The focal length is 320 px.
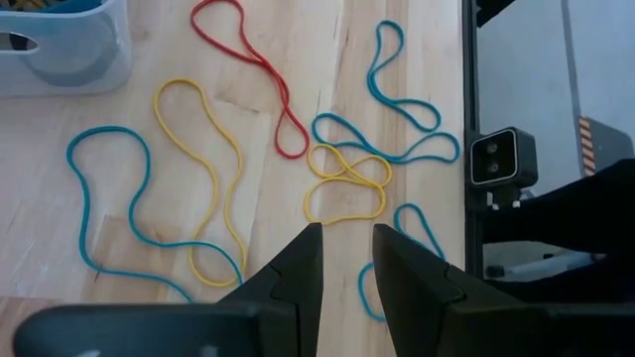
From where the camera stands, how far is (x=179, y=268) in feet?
0.644

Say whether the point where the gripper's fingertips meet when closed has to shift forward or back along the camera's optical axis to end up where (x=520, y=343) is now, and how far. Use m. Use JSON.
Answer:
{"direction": "back", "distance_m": 0.069}

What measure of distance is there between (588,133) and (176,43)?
7.549 feet

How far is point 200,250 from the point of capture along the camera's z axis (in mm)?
203

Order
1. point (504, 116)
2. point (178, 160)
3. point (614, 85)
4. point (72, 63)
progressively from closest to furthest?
point (72, 63), point (178, 160), point (504, 116), point (614, 85)

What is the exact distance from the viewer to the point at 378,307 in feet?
0.784

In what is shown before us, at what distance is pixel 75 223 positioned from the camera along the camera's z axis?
18.2cm

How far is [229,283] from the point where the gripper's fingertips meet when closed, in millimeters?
126

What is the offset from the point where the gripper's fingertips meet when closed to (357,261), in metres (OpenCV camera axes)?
(0.018, 0.041, 0.131)

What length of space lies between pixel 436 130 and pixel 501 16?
6.230ft

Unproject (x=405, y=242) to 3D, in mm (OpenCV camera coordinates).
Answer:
(24, 17, 90)

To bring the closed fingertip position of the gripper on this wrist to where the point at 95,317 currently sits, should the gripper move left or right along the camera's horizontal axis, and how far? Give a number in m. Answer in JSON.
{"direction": "left", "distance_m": 0.035}

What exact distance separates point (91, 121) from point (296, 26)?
16.8cm

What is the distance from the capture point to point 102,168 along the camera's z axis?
0.633 ft

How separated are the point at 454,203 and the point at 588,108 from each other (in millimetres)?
2215

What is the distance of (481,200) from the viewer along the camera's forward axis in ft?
0.938

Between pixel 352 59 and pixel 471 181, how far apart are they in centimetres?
15.2

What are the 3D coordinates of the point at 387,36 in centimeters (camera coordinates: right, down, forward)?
(6.4, -13.8, 30.3)

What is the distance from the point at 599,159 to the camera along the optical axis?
71.23 inches

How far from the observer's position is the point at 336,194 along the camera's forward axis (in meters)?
0.247

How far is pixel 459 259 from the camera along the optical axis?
276mm

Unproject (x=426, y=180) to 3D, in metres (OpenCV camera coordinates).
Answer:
(0.093, 0.000, 0.281)

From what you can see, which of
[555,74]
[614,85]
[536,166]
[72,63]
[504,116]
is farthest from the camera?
[614,85]

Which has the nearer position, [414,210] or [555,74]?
[414,210]

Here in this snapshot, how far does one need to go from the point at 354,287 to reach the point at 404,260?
0.168 metres

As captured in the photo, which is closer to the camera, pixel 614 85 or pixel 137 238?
pixel 137 238
